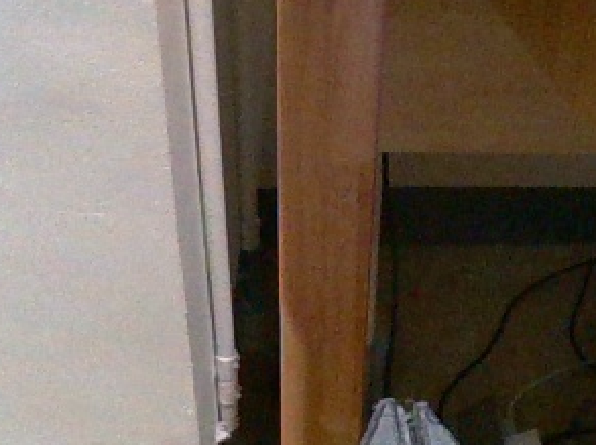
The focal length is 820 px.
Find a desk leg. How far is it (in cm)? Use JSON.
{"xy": [330, 7], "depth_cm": 27.4}
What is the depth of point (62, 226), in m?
0.662
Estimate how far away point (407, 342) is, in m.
1.301
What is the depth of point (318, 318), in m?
0.345
